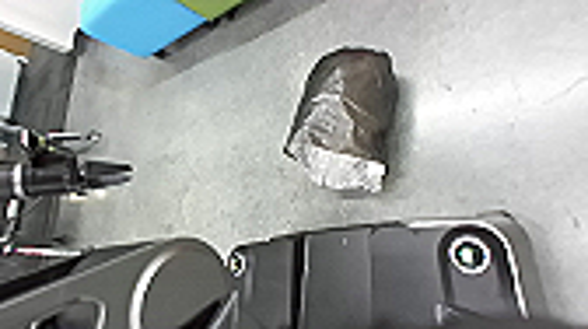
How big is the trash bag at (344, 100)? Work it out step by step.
True size ≈ 38.2 cm
Opposite edges: (329, 187), (353, 49)
Size in the image = √((353 − 329)² + (187 − 49)²) = 140 px
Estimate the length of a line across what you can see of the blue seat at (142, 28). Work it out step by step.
True size ≈ 51.5 cm
Opposite edges: (82, 28), (190, 28)
Size in the image = 190 − 82 = 108 px
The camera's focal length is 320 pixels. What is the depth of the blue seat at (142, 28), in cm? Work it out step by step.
Distance from the camera = focal length × true size ÷ size in the image = 320 × 51.5 ÷ 108 = 152.6 cm
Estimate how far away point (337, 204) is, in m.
0.971
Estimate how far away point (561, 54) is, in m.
0.711
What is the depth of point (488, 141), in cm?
76.4
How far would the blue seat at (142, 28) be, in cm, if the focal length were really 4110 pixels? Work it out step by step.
Distance from the camera = focal length × true size ÷ size in the image = 4110 × 51.5 ÷ 108 = 1959.9 cm
